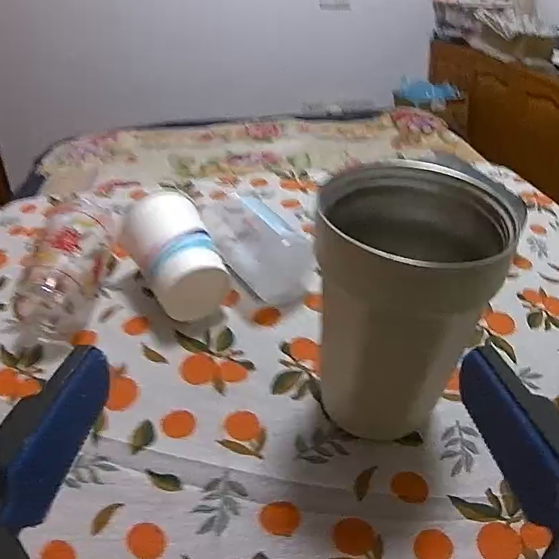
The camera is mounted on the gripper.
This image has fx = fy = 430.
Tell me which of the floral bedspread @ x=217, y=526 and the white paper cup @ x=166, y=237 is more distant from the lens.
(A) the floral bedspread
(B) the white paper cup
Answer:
(B) the white paper cup
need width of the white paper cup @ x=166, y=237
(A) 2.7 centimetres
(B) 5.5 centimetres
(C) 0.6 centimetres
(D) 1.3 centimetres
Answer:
(B) 5.5 centimetres
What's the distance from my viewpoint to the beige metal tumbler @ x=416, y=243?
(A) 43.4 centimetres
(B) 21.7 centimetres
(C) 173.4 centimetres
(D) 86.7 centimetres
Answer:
(B) 21.7 centimetres
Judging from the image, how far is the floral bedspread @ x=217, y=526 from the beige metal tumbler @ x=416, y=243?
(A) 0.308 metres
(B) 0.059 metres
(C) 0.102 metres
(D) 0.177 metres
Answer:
(D) 0.177 metres
